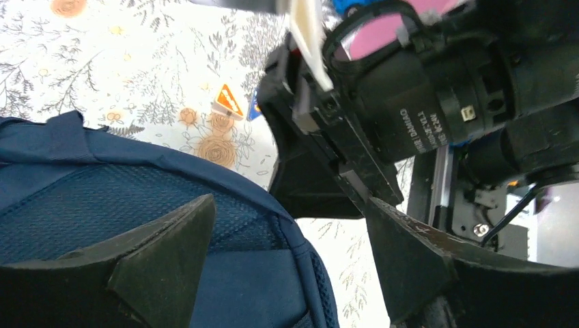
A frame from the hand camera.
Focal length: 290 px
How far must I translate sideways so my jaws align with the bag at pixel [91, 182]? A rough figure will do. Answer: 134 millimetres left
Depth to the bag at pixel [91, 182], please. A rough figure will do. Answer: 198 millimetres
